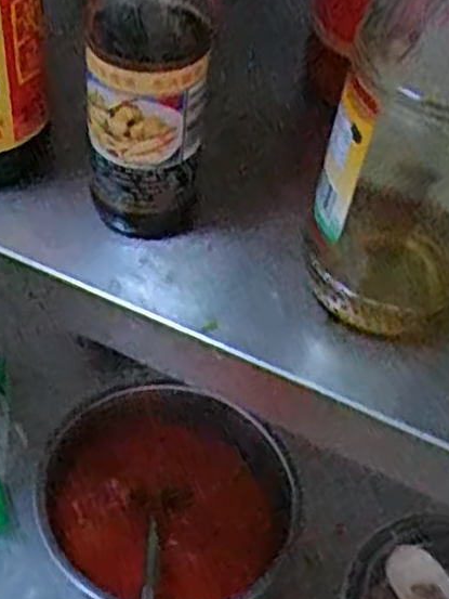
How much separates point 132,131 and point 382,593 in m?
0.419

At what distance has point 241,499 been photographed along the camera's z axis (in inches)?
26.07

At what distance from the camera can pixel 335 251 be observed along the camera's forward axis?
31.0cm

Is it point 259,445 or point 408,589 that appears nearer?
point 408,589

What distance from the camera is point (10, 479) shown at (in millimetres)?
679

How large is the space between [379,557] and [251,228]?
1.110 ft

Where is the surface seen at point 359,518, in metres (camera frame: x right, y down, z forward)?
(0.100, 0.163, 0.630)

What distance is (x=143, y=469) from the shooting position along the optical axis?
67.5 centimetres

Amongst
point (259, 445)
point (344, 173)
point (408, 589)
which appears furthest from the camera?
point (259, 445)

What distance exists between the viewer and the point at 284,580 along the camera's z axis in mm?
627

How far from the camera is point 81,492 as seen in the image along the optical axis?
667 mm

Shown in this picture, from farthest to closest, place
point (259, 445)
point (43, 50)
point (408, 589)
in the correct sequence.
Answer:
point (259, 445) > point (408, 589) > point (43, 50)

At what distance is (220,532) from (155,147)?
16.37 inches

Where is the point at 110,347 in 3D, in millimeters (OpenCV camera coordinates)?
(-94, 39, 680)

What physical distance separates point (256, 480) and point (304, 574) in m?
0.080

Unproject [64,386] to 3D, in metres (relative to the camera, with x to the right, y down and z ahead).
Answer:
(-0.136, 0.073, 0.693)

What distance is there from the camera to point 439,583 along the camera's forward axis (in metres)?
0.619

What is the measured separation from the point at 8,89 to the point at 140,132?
6.5 cm

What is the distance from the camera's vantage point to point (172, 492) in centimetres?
67.2

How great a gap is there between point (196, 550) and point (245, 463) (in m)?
0.079

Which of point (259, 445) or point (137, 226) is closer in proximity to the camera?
point (137, 226)

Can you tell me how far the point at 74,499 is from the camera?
0.665 m

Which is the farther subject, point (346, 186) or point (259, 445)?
point (259, 445)
